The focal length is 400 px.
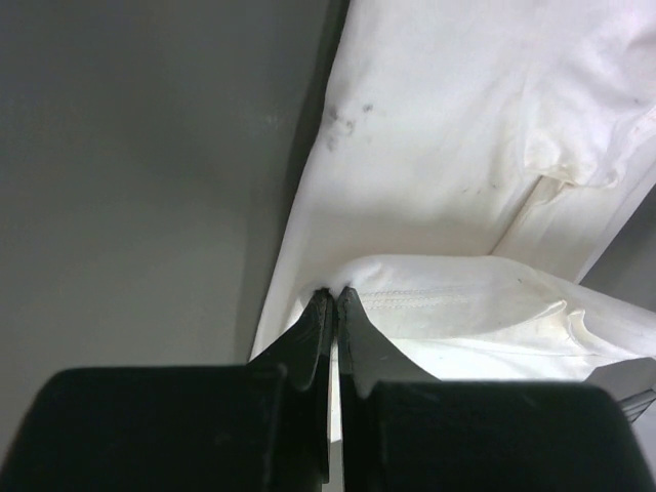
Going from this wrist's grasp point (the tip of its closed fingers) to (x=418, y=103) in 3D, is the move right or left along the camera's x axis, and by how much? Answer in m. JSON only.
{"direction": "right", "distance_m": 0.032}

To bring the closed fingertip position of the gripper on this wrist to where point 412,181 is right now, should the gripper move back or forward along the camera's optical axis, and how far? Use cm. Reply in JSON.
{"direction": "forward", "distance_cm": 2.8}

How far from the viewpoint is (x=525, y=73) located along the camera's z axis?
16.3 centimetres

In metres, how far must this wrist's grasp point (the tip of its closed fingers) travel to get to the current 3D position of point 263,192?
0.050

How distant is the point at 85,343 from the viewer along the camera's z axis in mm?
164

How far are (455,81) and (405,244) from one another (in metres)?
0.079

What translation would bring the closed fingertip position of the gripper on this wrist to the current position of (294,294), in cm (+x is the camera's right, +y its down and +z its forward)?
(-1.9, 0.3, 3.8)

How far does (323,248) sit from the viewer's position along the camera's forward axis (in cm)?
17.9

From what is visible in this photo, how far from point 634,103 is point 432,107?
110mm

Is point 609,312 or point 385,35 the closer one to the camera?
point 385,35

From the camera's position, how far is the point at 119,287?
15.5 centimetres

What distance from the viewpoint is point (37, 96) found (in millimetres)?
113

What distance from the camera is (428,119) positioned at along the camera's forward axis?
6.27 inches

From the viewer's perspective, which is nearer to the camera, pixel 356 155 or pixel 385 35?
pixel 385 35

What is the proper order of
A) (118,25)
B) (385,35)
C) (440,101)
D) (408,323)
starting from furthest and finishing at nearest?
(408,323), (440,101), (385,35), (118,25)

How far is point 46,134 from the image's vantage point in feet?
0.389

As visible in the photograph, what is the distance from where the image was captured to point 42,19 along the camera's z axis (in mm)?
104

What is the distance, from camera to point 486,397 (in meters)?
0.032

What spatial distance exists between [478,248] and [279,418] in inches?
8.15

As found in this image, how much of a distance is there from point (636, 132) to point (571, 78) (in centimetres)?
7.3

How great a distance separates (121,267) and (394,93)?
0.121m

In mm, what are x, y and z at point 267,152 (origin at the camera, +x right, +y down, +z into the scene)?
(-24, -35, 148)

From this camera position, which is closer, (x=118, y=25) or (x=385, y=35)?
(x=118, y=25)

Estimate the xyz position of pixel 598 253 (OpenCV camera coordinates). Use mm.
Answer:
(187, 5, 280)

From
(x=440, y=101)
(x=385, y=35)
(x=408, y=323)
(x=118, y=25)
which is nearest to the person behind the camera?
(x=118, y=25)

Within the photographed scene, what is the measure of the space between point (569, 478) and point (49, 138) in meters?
0.146

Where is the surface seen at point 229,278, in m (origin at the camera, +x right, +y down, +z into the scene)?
(-0.045, 0.014, 0.173)
